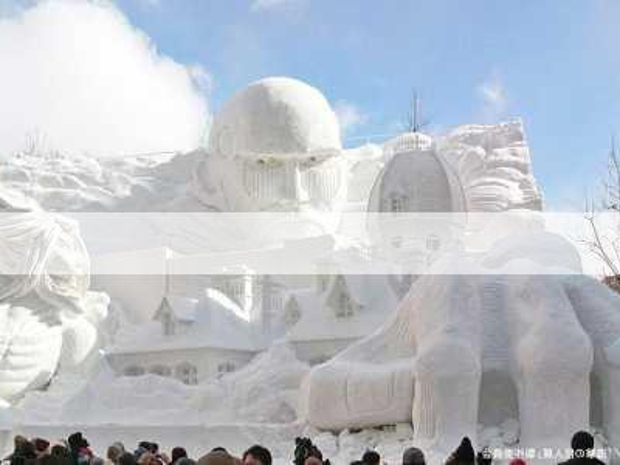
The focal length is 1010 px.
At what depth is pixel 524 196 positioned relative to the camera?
2244cm

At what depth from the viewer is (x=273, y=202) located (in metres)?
23.8

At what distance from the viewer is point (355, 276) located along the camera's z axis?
59.3ft

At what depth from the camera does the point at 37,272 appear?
1961cm

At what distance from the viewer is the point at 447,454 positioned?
1126 cm

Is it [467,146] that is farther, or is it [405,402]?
[467,146]

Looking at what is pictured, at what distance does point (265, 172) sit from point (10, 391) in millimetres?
8296

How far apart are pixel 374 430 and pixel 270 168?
11.9 metres

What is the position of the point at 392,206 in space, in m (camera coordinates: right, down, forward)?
(1.43, -0.44, 17.57)

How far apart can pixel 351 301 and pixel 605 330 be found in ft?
20.7

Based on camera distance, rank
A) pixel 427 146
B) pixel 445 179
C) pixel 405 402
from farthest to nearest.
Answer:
pixel 427 146
pixel 445 179
pixel 405 402

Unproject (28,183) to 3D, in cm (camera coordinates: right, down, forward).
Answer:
(-713, -124, 2524)

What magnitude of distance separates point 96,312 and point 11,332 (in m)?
2.06

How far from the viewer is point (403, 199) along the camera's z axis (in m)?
17.5

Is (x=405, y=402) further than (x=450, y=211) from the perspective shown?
No

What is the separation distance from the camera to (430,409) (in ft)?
38.2

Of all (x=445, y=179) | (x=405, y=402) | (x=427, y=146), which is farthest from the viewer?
(x=427, y=146)

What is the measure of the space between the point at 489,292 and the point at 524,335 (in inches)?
29.3

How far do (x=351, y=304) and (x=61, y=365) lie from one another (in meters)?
5.83

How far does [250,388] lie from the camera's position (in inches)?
643

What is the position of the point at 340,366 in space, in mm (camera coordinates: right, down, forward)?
(393, 1750, 13206)

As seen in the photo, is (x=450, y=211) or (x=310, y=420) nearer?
(x=310, y=420)

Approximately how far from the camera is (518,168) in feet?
75.2
